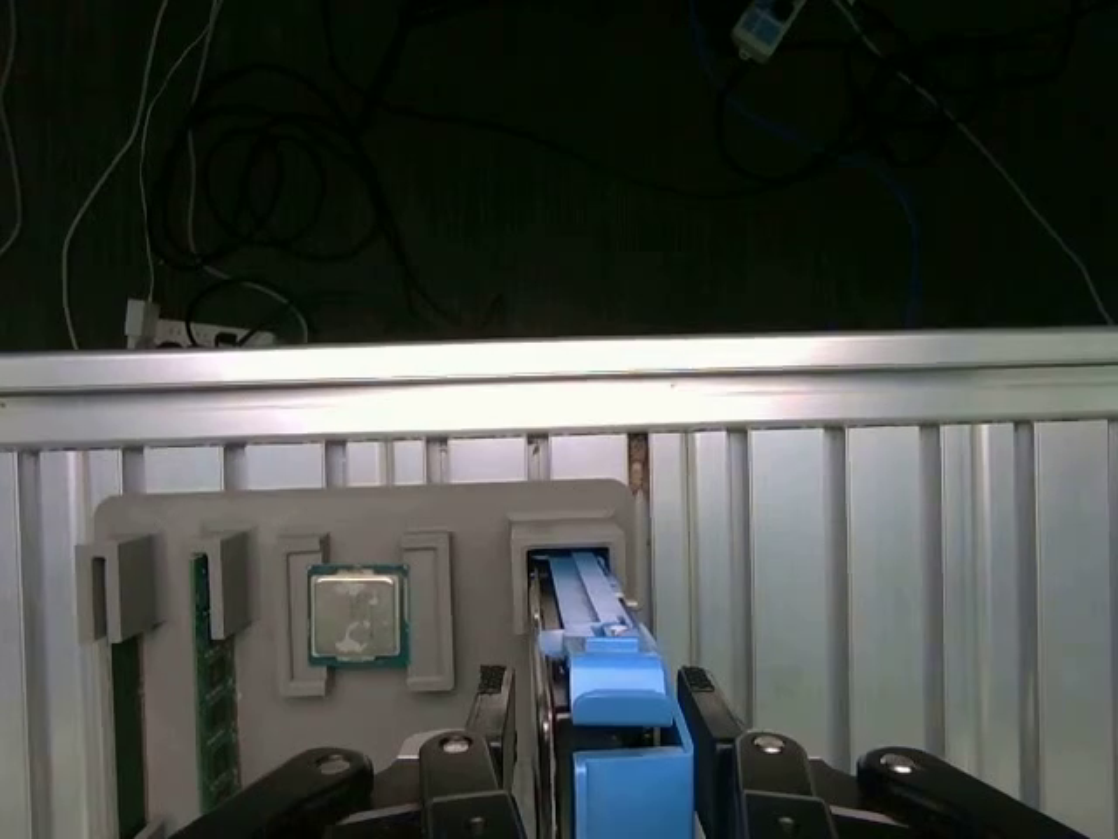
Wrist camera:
Suppose the disk and the square processor chip at (358, 616) were shifted, keeping their distances from the camera, so it looked straight through both. Which would be at the back, the disk or the square processor chip at (358, 616)?
A) the square processor chip
B) the disk
Answer:
A
If a lamp at the camera lit two equally pale objects, which would get less light, the disk or the square processor chip at (358, 616)?
A) the disk
B) the square processor chip
Answer:
B
Which way would you flick the square processor chip at (358, 616), left or right from the camera's view, to shrink its gap to the disk?
A) right
B) left
Answer:
A
